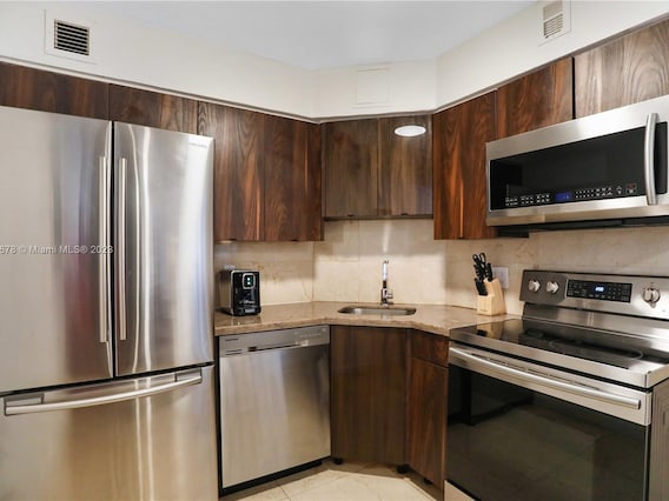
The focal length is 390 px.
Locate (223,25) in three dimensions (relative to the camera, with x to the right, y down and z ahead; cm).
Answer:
(-58, -118, 204)

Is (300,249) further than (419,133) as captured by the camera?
Yes

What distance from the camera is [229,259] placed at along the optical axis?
2536mm

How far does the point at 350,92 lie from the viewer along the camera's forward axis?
8.10 feet

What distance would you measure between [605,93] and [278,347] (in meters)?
1.86

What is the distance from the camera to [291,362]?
207 centimetres

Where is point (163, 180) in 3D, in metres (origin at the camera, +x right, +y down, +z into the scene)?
(-0.72, -0.30, 1.64)

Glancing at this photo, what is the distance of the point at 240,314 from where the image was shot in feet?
7.26

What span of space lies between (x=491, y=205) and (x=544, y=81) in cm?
59

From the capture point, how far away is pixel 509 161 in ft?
5.98

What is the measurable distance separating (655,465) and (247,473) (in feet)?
5.58

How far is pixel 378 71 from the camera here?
243cm

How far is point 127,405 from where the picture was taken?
158 cm

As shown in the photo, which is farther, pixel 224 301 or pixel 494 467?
pixel 224 301

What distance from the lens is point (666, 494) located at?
1.22m

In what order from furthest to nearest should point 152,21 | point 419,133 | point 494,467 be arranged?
point 419,133 → point 152,21 → point 494,467

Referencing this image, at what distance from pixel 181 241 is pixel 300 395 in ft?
3.41

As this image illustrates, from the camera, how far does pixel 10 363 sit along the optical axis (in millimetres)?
1397

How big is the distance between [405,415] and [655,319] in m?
1.21

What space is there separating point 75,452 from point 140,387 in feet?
1.01

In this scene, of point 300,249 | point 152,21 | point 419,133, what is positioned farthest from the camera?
point 300,249

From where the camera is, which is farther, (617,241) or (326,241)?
(326,241)

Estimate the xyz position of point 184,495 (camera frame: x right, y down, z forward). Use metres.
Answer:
(-0.65, 1.07, 1.69)
